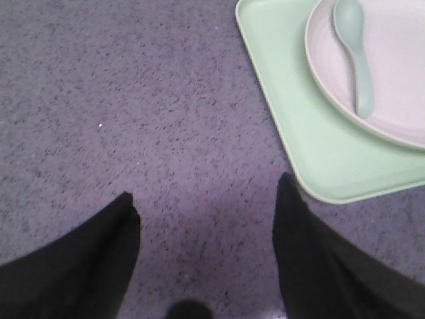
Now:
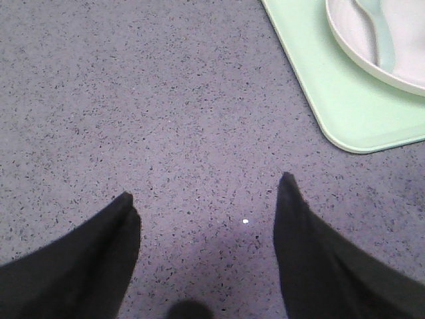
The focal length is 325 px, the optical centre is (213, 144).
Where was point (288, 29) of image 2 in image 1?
[265, 61]
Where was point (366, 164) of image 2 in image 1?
[341, 214]
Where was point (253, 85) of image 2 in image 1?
[227, 124]
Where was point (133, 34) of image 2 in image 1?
[101, 61]
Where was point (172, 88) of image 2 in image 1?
[142, 126]
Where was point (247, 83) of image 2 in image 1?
[221, 121]
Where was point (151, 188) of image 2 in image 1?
hidden
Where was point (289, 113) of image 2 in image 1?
[263, 156]
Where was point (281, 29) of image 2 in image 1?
[258, 61]
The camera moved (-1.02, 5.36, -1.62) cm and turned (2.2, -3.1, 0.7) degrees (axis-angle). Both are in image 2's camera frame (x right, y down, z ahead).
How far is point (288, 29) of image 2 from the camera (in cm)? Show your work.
In image 1: (265, 61)
Lens distortion: small
Corrected for the turn = (265, 61) rotated by (-2.2, 3.1, -0.7) degrees = (282, 73)
Disparity in y = 73 - 29 = 44 px
Pixels from centre = 73 - 144 = -71 px
Depth = (focal length * move down - pixels from centre * move ahead) / disparity = (325 * 5.36 - (-71) * (-1.62)) / 44 = (1742 - 115.02) / 44 = 1626.98 / 44 = 37.0 cm
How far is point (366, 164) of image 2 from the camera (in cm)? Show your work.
In image 1: (341, 214)
Lens distortion: small
Corrected for the turn = (341, 214) rotated by (-2.2, 3.1, -0.7) degrees = (364, 227)
Disparity in y = 227 - 164 = 63 px
Pixels from centre = 227 - 144 = 83 px
Depth = (focal length * move down - pixels from centre * move ahead) / disparity = (325 * 5.36 - 83 * (-1.62)) / 63 = (1742 - (-134.46)) / 63 = 1876.46 / 63 = 29.8 cm
